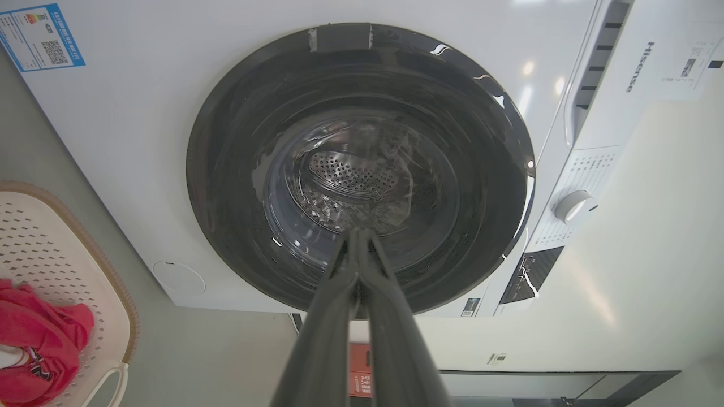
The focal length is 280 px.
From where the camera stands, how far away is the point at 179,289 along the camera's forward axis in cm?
59.6

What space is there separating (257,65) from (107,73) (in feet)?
0.68

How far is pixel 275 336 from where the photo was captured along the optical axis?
112.9 centimetres

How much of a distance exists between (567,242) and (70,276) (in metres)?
0.76

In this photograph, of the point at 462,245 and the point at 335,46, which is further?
the point at 462,245

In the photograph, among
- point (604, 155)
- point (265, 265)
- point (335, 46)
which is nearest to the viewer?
point (335, 46)

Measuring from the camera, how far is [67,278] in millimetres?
358

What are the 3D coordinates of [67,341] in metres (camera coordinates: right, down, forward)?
(-0.378, 0.187, 0.332)

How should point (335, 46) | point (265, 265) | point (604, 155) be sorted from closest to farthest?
1. point (335, 46)
2. point (604, 155)
3. point (265, 265)

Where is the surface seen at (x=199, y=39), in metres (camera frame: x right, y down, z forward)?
(-0.176, -0.174, 0.294)

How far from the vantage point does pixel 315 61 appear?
0.28 metres

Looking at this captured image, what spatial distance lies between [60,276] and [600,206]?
2.830ft

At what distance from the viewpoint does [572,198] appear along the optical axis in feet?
1.31

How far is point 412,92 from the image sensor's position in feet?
0.99

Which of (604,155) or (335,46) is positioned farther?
(604,155)

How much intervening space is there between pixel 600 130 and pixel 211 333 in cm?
98.6

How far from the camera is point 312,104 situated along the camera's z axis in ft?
1.07

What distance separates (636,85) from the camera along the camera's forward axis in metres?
0.30

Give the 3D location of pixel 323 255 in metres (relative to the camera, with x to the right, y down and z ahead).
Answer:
(-0.065, 0.108, 0.497)

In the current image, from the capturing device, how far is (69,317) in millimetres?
347

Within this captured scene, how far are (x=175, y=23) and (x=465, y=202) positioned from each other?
418 millimetres

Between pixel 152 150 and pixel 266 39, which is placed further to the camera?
pixel 152 150

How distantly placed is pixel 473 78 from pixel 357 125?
149 millimetres
